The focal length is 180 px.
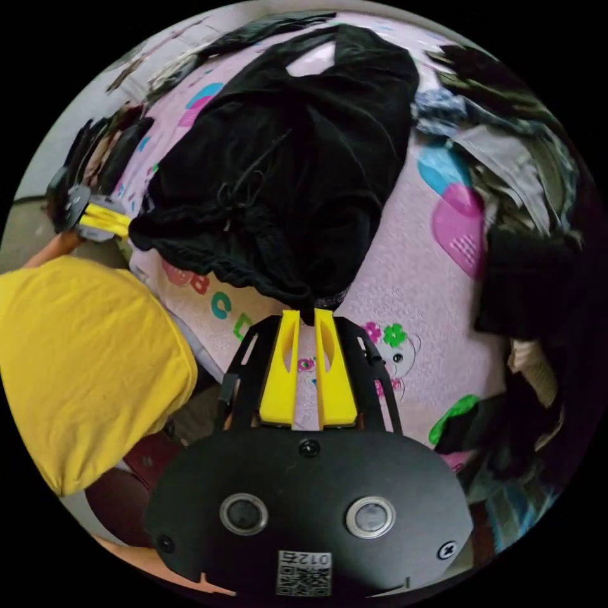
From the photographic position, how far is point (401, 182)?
0.161 metres

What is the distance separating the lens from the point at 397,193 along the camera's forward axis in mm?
166

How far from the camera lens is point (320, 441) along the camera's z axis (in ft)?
0.148
